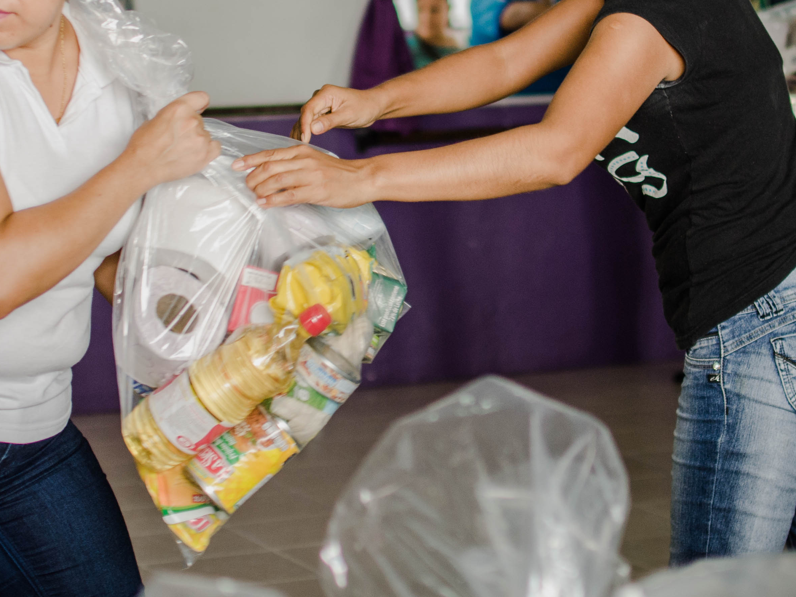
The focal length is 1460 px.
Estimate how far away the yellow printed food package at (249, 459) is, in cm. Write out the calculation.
Edge pixels: (206, 494), (284, 422)
Actual span ≈ 11.8 cm
Apparent span = √((284 − 206)² + (494 − 422)²) = 106 px
Depth = focal length × actual span / apparent span = 1460 × 11.8 / 106 = 162.5 cm
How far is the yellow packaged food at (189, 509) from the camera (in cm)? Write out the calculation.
Edge pixels: (138, 467), (209, 540)
Actual span ≈ 11.5 cm
Apparent span = √((209 − 138)² + (540 − 467)²) = 102 px
Depth = focal length × actual span / apparent span = 1460 × 11.5 / 102 = 164.6 cm
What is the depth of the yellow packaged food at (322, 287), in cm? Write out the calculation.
Edge pixels: (270, 300), (368, 300)
Actual span ≈ 11.1 cm
Apparent span = 368 − 270 = 98 px
Depth = focal length × actual span / apparent span = 1460 × 11.1 / 98 = 165.4 cm
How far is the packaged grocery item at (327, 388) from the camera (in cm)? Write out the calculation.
Edge pixels: (369, 317), (281, 420)
Actual span ≈ 15.2 cm
Apparent span = √((369 − 281)² + (420 − 317)²) = 135 px
Depth = focal length × actual span / apparent span = 1460 × 15.2 / 135 = 164.4 cm
